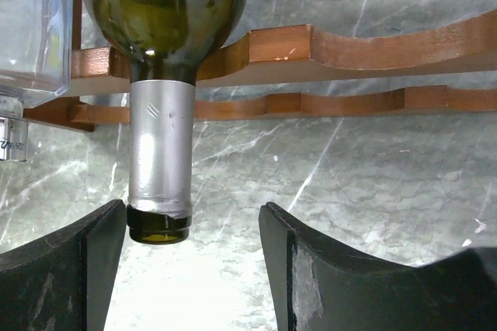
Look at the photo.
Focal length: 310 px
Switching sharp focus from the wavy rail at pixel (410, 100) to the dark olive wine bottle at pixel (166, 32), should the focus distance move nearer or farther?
nearer
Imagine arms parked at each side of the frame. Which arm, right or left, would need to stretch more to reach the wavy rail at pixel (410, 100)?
left
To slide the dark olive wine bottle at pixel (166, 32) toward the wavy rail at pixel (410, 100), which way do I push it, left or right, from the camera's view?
right
